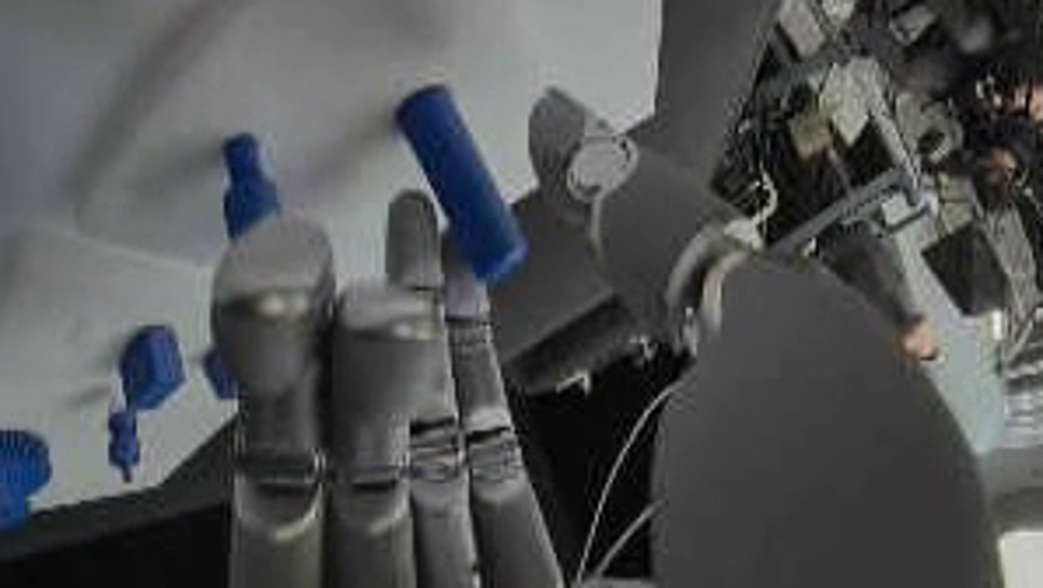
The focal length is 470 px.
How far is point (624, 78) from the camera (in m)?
0.178
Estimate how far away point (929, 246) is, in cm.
261.3
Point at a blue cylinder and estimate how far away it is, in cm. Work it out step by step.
Location: (428, 117)
Edges: (416, 91), (506, 270)
Size in the image = sqrt((506 - 416)^2 + (270 - 91)^2) = 200 px
Physical size: about 4.8 cm
Depth = focal length * physical size / size in the image = 470 * 4.8 / 200 = 11.3 cm
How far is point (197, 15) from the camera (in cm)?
6.5
